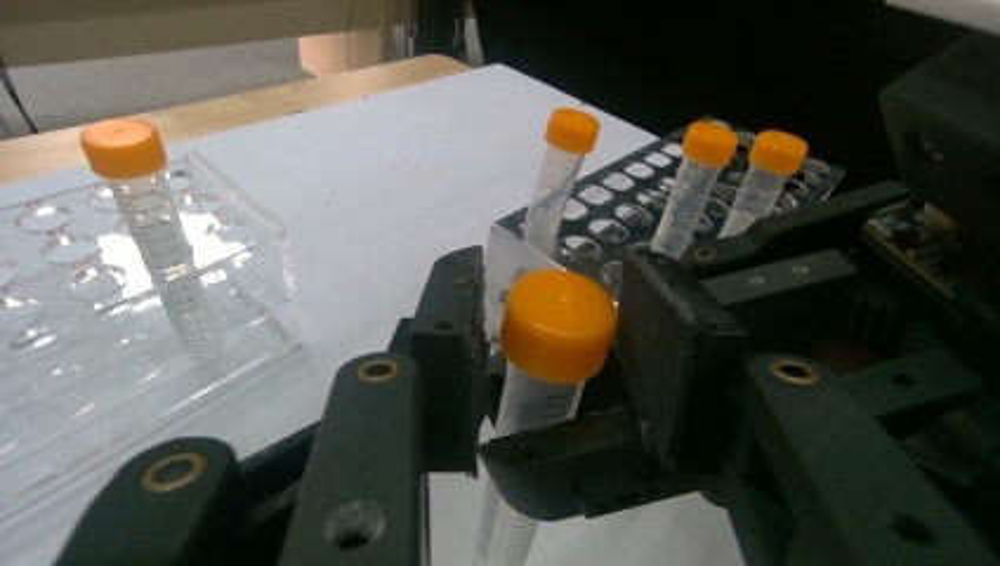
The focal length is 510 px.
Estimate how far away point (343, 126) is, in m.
0.436
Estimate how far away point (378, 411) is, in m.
0.062
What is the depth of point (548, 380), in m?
0.098
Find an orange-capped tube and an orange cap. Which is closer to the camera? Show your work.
Orange-capped tube: pixel (574, 126), depth: about 20.3 cm
Orange cap: pixel (560, 314), depth: about 9.6 cm
Compare the depths: 9.6 < 20.3
Closer: orange cap
